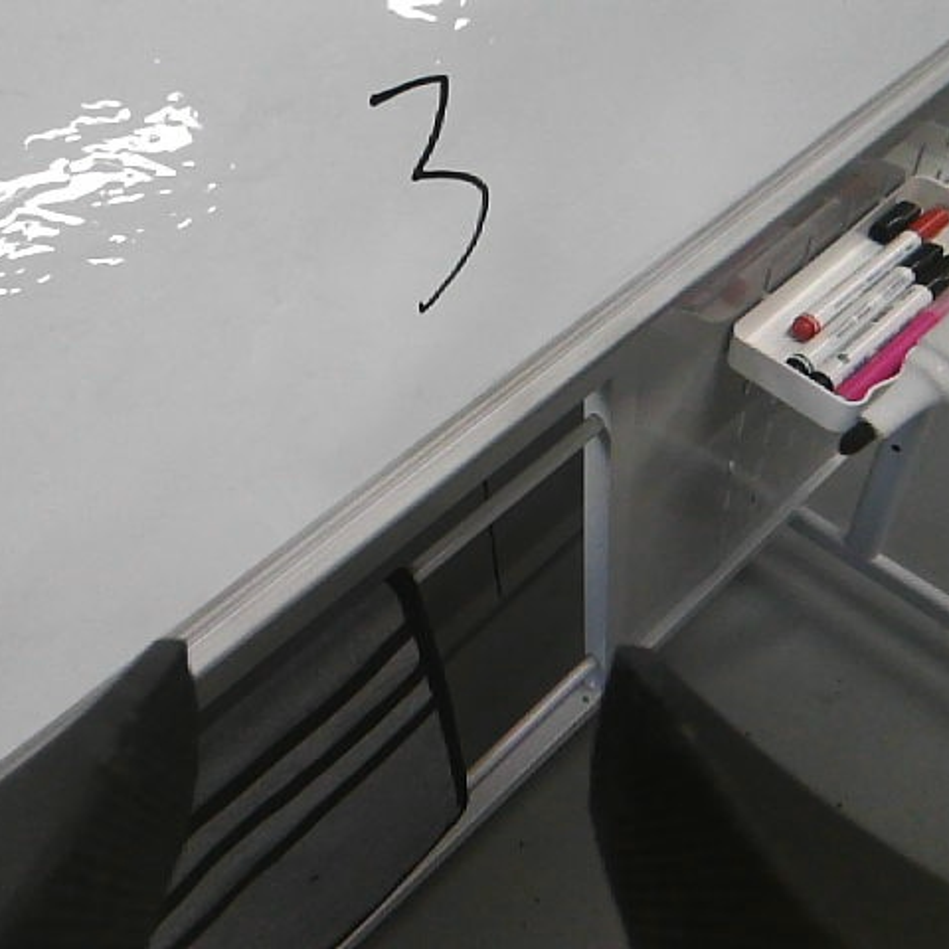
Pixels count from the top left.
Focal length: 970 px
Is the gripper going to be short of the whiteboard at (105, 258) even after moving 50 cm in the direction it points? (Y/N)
N
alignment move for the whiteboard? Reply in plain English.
About 8.8 cm left and 1.7 cm up.
